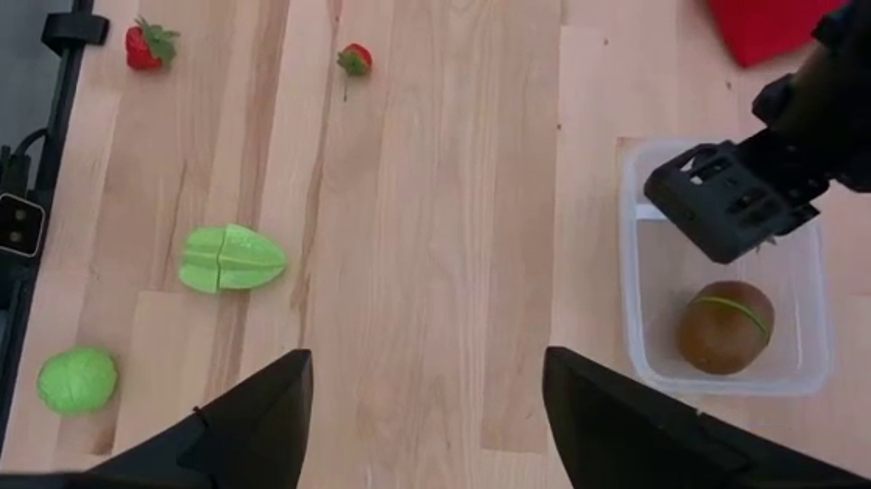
**Question:** Dragging the mouse pointer from the strawberry located at column 148, row 38 to the brown oval fruit located at column 726, row 321 in this image, which way would it move, left or right?
**Answer:** right

**Question:** Dragging the strawberry located at column 148, row 38 to the right in the image: toward the centre or away from the centre?
**Answer:** toward the centre

**Question:** If this photo were flipped upside down, would the strawberry located at column 148, row 38 appear below the brown oval fruit located at column 726, row 321?
**Answer:** yes

